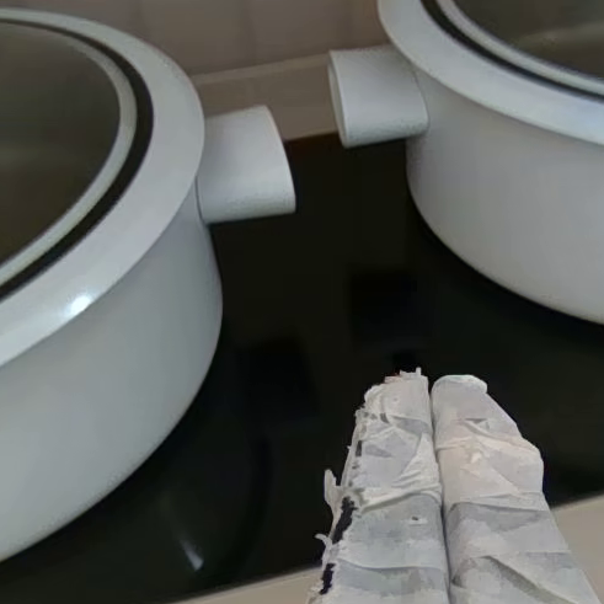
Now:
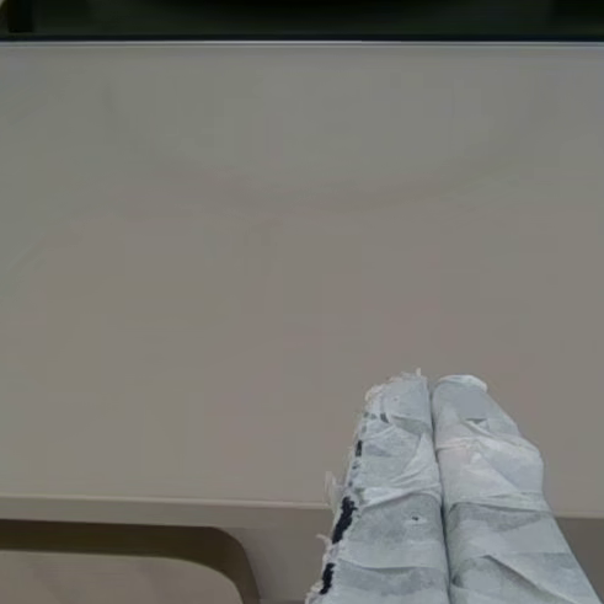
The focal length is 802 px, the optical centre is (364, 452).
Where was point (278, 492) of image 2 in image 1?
out of view
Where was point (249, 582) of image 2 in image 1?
out of view
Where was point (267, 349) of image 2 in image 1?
out of view
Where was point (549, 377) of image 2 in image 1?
out of view
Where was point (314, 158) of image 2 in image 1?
out of view
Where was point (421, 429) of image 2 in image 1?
moved
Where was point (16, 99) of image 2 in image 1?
out of view
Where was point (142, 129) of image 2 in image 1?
out of view
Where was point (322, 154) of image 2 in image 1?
out of view
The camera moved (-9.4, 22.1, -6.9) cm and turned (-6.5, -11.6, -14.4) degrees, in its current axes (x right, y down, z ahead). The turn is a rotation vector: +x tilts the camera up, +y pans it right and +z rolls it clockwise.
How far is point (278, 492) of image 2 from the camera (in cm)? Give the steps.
Same point in image 1: out of view, so can't triangulate
Estimated depth: about 26.1 cm
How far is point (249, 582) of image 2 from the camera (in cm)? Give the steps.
Same point in image 1: out of view, so can't triangulate
Estimated depth: about 28.7 cm
